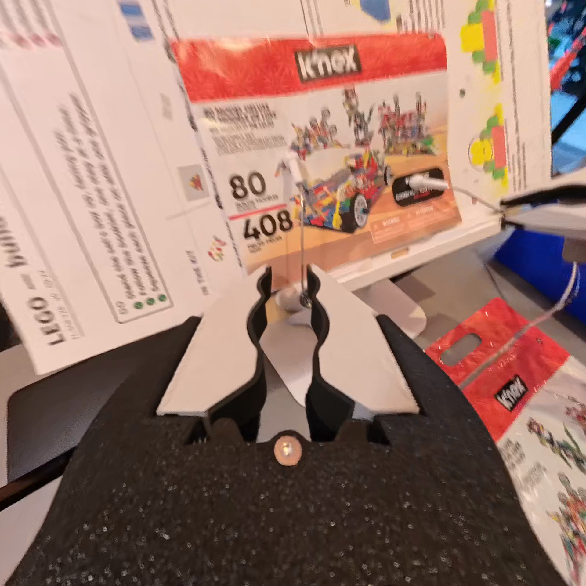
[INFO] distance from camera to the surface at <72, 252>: 118 mm
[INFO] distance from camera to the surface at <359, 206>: 179 mm
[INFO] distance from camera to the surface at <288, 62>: 149 mm
